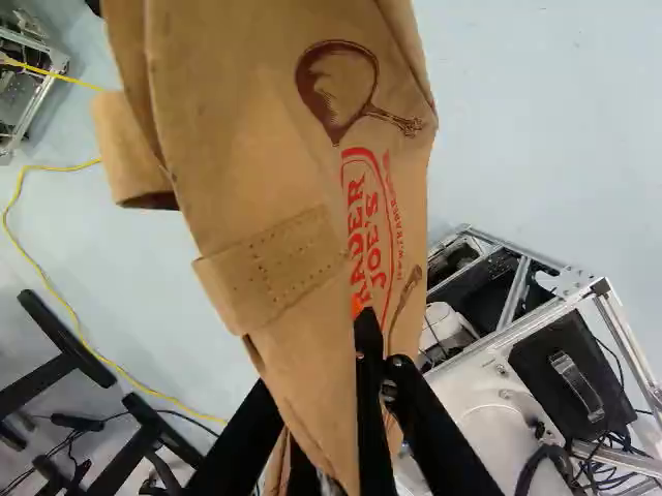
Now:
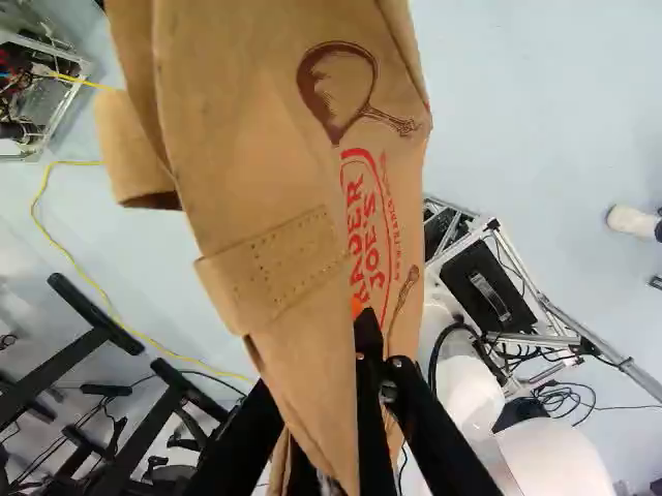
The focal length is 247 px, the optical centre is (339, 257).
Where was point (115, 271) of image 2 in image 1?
[87, 290]
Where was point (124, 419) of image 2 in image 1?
[88, 462]
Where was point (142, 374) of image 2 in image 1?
[113, 410]
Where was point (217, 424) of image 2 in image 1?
[195, 474]
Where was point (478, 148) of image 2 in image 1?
[521, 157]
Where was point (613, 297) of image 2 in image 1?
out of view
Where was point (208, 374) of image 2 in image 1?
[184, 415]
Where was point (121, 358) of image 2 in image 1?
[91, 389]
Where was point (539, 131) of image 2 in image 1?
[599, 138]
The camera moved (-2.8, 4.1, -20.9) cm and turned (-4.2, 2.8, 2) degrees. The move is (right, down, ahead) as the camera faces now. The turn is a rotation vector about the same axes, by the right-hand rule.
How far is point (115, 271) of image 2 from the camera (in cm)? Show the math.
Same point in image 1: (87, 290)
Lens distortion: too large to triangulate
Depth by eye ≈ 122.4 cm
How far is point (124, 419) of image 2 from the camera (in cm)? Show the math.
Same point in image 1: (88, 462)
Lens distortion: too large to triangulate
Depth by eye ≈ 130.7 cm
